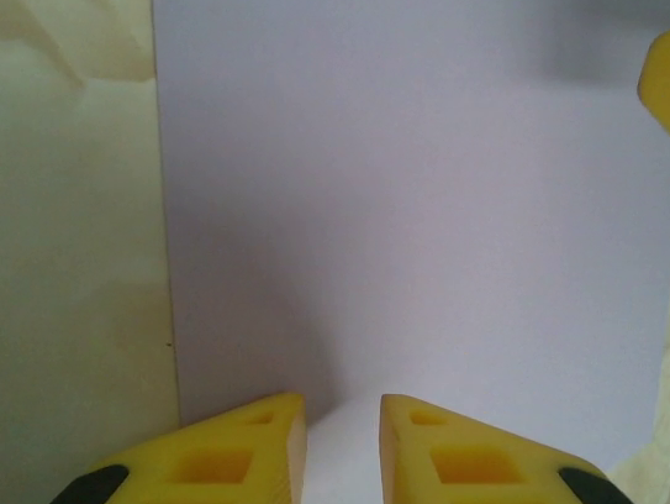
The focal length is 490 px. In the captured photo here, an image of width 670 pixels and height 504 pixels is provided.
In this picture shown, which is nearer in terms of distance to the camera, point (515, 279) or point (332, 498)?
point (332, 498)

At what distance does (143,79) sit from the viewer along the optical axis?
68 mm

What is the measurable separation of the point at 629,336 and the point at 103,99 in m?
0.188

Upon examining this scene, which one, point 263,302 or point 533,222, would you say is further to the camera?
point 533,222

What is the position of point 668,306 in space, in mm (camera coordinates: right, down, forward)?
(135, 22, 195)

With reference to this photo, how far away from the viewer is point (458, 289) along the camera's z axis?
0.384 ft

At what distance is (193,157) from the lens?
0.074 metres

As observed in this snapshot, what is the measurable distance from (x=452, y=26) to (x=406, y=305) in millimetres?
60

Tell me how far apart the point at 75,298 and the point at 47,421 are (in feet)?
0.060

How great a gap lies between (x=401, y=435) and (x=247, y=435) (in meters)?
0.023

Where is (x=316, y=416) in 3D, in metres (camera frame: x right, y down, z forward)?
(-0.004, 0.033, 0.099)

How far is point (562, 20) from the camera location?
0.120 metres

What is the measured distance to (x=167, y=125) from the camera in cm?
7.1

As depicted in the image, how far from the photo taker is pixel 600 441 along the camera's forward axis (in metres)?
0.180

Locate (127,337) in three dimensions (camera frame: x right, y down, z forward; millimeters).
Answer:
(-32, 13, 74)

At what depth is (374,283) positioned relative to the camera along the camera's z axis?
0.101 m

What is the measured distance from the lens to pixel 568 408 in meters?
0.161

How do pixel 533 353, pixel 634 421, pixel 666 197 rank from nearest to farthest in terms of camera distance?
pixel 533 353 < pixel 666 197 < pixel 634 421

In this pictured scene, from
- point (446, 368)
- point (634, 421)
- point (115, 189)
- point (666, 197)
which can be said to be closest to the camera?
point (115, 189)

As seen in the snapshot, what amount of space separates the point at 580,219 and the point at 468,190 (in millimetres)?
53

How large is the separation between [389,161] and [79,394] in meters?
0.067

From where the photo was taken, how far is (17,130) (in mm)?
61

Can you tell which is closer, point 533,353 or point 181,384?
point 181,384
